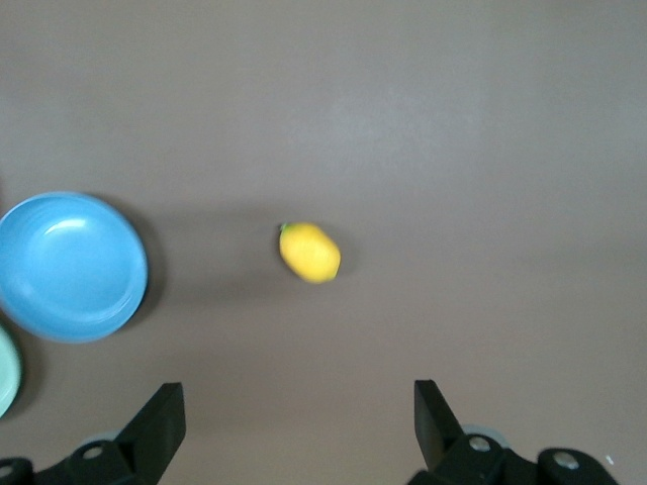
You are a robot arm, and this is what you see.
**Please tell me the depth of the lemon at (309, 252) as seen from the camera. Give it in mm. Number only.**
492

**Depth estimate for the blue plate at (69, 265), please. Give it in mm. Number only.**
528

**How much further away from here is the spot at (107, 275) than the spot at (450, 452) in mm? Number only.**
427

